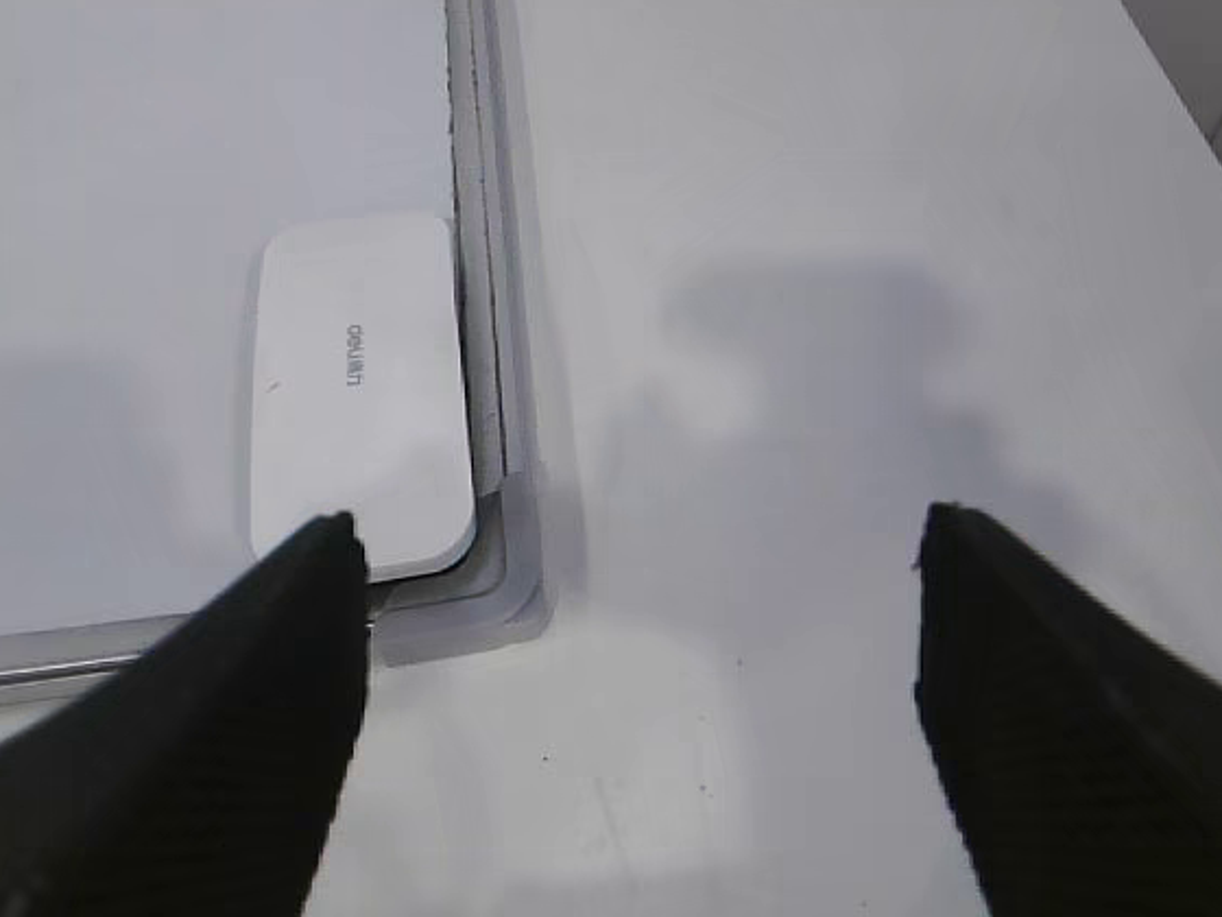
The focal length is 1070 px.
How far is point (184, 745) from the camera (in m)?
0.08
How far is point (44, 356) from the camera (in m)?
0.37
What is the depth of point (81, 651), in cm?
30.0
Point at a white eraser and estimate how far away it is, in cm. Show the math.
Position in the image: (361, 426)
Endpoints: (254, 396), (463, 396)
Span in pixels = 463 - 254 = 209 px
Real span ≈ 6.3 cm
Depth = focal length · real span / span in pixels = 1070 · 6.3 / 209 = 32.3 cm
